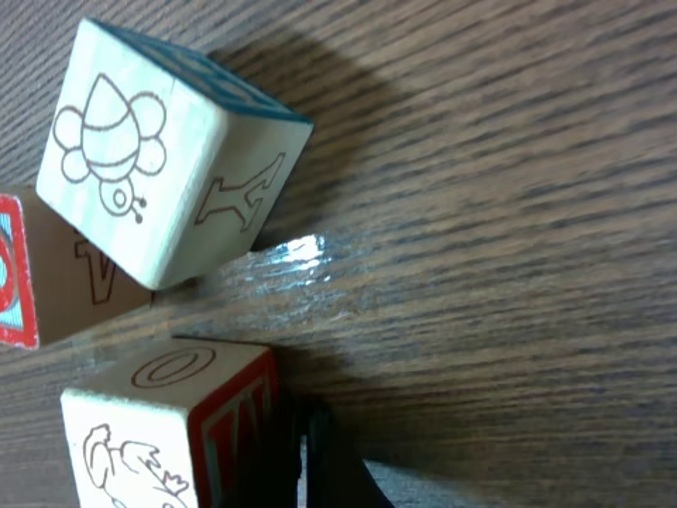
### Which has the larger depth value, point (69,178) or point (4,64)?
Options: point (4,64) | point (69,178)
point (4,64)

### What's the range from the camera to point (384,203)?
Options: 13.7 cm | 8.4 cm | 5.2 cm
8.4 cm

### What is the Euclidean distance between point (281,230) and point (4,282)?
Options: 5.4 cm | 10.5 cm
5.4 cm

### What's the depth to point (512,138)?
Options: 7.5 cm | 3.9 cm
7.5 cm

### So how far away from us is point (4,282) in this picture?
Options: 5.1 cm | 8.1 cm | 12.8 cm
8.1 cm

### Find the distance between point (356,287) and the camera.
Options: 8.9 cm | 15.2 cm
8.9 cm

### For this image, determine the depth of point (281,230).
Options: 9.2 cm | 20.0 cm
9.2 cm

